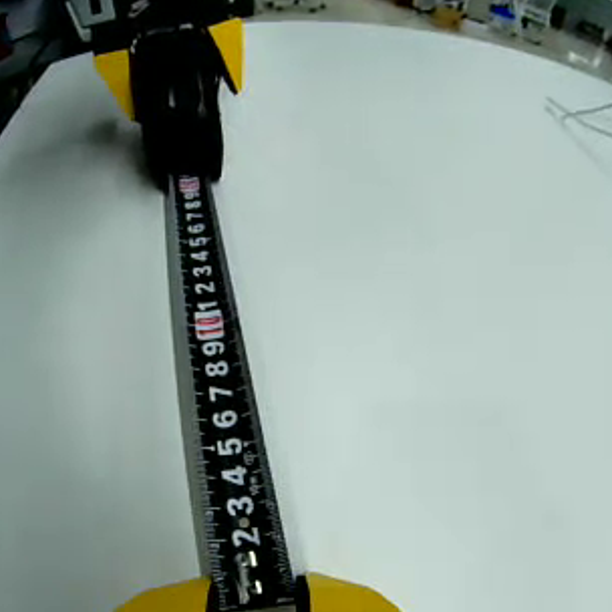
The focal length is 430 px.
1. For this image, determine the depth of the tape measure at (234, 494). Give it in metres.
0.130 metres.
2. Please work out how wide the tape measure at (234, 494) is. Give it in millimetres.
25 millimetres.
